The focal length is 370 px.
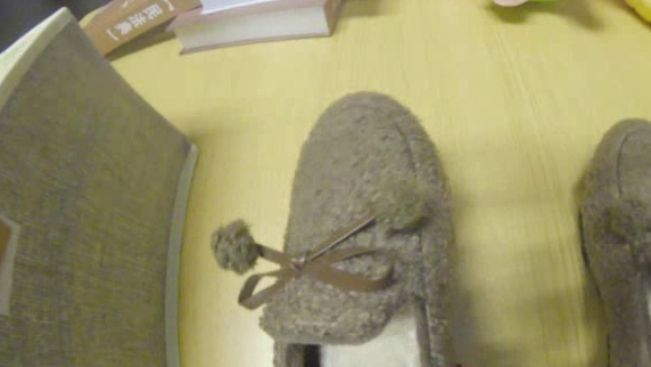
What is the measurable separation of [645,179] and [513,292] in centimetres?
10.6

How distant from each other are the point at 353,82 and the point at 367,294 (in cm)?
21.5

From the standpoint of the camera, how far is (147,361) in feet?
0.611

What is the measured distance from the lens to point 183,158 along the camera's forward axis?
0.896ft

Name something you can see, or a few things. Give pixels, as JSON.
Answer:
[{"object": "grey fabric storage box", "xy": [65, 262]}]

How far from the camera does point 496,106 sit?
25.4 centimetres

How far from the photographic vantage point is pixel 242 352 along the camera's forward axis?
20.6 cm

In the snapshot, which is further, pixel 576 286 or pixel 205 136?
pixel 205 136

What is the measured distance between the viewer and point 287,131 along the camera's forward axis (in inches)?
10.89

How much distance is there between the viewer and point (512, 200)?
0.212 meters

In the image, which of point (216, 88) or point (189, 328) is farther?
point (216, 88)

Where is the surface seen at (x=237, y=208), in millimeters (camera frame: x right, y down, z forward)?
(-62, 17, 253)

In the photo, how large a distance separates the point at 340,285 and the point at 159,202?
16.3 cm

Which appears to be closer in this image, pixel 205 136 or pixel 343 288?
pixel 343 288

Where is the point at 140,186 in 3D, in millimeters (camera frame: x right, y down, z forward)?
(-119, -2, 215)

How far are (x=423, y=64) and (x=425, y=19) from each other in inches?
3.10

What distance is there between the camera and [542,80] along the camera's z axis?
260 millimetres

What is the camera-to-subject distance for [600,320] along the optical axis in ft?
0.512
